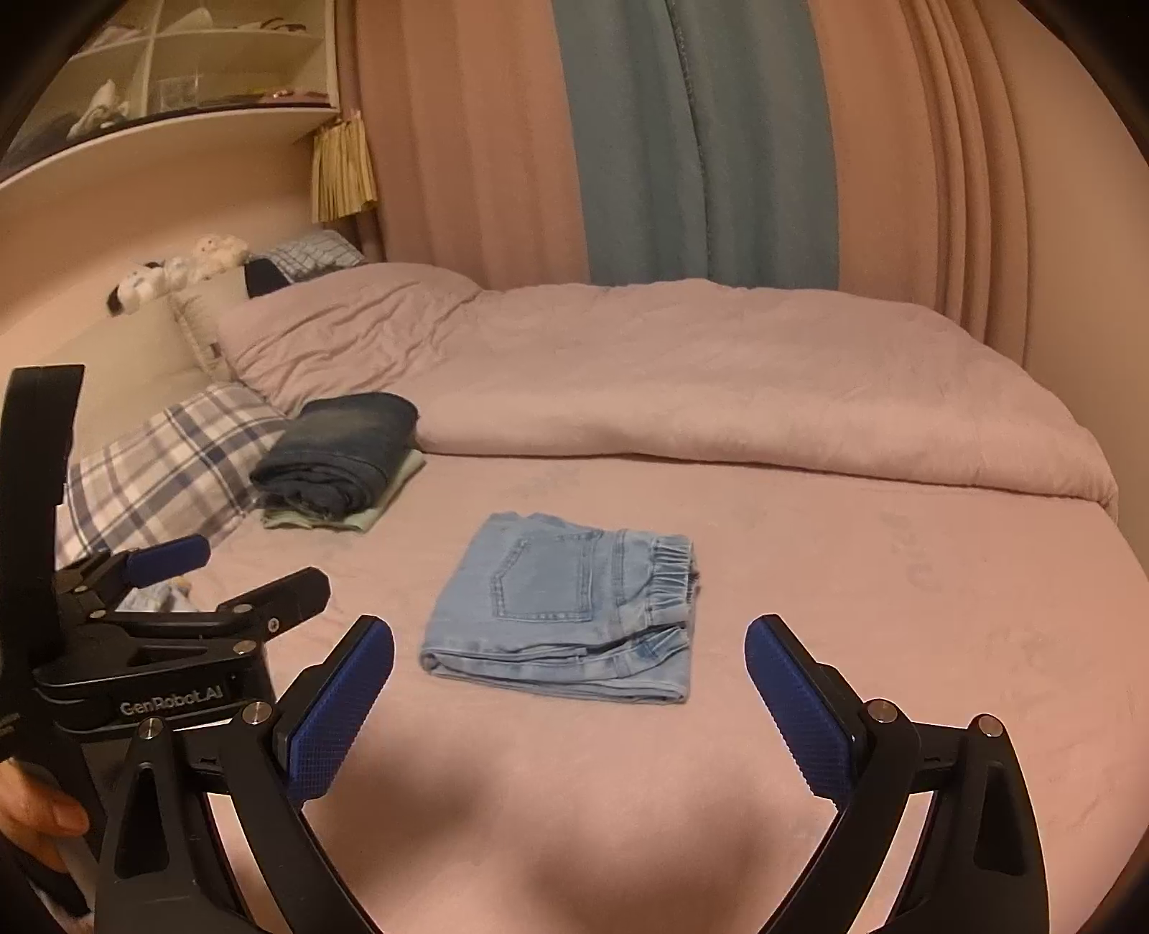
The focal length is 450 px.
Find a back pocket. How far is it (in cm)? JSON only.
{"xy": [540, 582], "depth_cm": 40.4}
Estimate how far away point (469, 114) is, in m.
1.04
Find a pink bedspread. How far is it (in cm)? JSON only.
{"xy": [472, 809], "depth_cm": 24.1}
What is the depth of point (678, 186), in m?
1.00
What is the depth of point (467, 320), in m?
1.10
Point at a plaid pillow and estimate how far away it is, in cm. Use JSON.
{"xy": [185, 442], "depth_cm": 56.8}
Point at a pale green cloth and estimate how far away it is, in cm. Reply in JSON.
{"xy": [273, 516], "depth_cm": 56.3}
